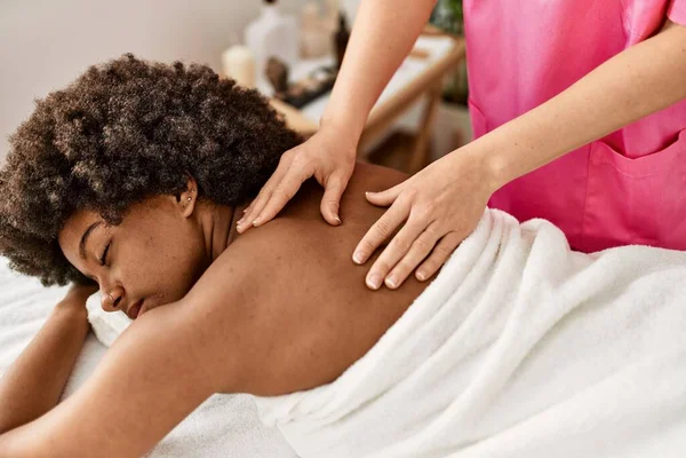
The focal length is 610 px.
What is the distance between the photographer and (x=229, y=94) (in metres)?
1.04

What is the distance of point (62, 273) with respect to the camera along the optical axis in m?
1.12

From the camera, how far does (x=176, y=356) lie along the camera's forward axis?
779 mm

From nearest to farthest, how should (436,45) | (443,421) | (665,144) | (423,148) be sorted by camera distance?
(443,421) → (665,144) → (436,45) → (423,148)

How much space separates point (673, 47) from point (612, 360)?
445 millimetres

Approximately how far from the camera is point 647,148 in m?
1.05

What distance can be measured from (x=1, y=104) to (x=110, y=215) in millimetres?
910

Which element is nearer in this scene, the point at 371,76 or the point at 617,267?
the point at 617,267

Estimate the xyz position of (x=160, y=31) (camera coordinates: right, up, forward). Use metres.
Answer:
(-0.58, 0.63, 1.94)

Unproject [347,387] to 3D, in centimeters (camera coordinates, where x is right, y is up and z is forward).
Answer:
(1, -21, 82)

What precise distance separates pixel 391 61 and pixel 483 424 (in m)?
0.71

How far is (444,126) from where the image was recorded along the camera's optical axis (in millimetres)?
3102

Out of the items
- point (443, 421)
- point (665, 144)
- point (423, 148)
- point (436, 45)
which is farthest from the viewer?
point (423, 148)

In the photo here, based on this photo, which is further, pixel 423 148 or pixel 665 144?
pixel 423 148

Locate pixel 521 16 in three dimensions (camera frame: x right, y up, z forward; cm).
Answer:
(32, 37, 108)

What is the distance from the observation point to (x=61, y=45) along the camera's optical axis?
166 centimetres

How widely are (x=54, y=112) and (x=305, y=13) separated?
5.49 ft

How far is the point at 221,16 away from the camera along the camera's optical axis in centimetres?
215

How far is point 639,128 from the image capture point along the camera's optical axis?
1.04 meters

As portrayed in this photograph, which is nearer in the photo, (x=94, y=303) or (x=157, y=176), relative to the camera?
(x=157, y=176)

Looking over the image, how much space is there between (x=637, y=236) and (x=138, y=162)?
0.89m

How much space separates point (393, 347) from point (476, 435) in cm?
18

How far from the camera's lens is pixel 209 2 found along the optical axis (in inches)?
82.1
